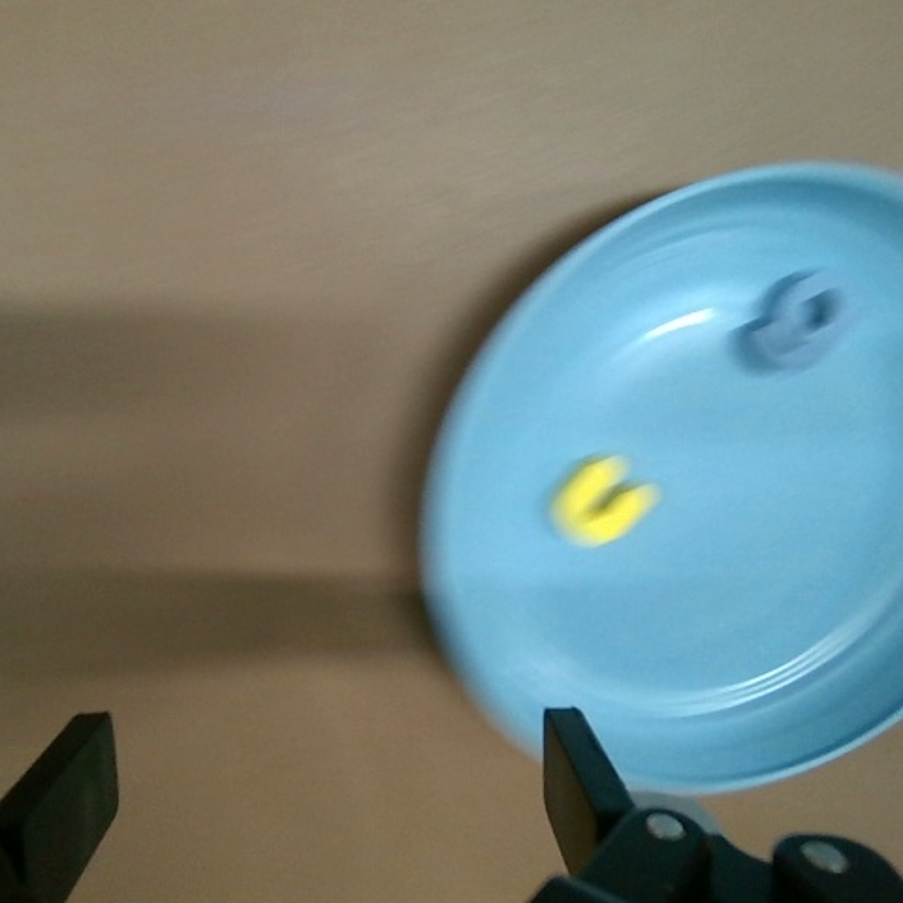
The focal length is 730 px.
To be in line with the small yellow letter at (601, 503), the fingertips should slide 8.2 cm to the right.
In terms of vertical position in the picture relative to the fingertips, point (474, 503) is further up.
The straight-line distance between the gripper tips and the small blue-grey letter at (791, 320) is 17.7 cm.
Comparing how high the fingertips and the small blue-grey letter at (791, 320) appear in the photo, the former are lower.
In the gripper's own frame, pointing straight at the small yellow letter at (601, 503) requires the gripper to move up.
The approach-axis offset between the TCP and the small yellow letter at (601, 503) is 6.9 cm.
